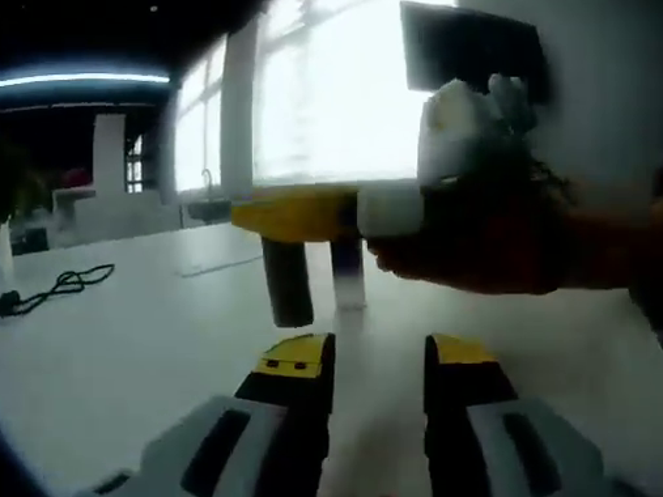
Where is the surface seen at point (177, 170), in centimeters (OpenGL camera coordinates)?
(-238.9, 109.4, -364.1)

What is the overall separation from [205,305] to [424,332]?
275mm

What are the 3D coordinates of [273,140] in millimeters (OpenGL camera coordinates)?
(-471, 835, -2042)

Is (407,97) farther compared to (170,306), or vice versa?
(407,97)

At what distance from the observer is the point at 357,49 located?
136.9 cm

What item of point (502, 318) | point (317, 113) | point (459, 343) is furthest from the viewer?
point (317, 113)

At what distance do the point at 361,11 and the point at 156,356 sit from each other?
6.354ft

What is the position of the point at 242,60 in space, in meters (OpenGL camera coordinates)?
(-0.931, 1.766, -2.144)

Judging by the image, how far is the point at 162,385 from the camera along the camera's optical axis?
18.0 centimetres

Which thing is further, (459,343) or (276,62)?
(276,62)

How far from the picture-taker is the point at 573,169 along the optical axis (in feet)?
2.53

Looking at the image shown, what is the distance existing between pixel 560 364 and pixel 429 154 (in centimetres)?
19.3

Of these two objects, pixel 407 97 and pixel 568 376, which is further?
pixel 407 97

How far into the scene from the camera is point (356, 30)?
52.63 inches

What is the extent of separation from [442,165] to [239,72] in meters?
2.79

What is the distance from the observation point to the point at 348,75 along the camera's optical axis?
1465 mm

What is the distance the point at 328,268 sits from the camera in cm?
46.2

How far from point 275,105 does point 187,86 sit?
227.0 centimetres

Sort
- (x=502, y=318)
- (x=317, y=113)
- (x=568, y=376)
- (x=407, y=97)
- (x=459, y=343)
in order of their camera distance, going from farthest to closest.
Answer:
(x=317, y=113), (x=407, y=97), (x=502, y=318), (x=568, y=376), (x=459, y=343)

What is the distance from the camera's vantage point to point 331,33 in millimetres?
1457

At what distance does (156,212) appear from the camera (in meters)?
1.16

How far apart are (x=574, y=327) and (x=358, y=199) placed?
23.8 cm

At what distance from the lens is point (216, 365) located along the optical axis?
8.55 inches
